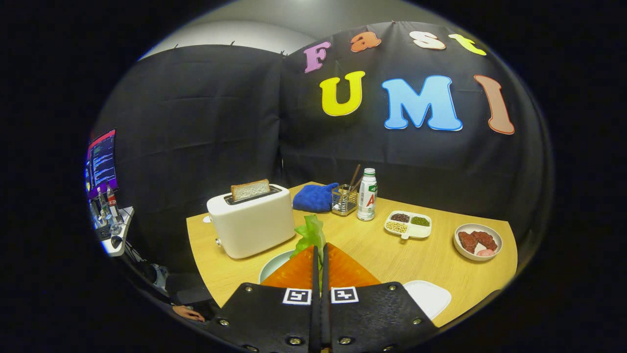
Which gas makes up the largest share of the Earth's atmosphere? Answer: Nitrogen
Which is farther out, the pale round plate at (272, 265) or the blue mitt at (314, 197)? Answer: the blue mitt
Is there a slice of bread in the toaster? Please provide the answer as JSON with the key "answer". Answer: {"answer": "yes"}
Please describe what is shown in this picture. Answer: A gripper with orange fingers holds a green leaf over a wooden table set with kitchen items and food, in front of a black curtain decorated with colourful letters.
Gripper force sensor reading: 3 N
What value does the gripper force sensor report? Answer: The gripper force sensor reports 3 N.
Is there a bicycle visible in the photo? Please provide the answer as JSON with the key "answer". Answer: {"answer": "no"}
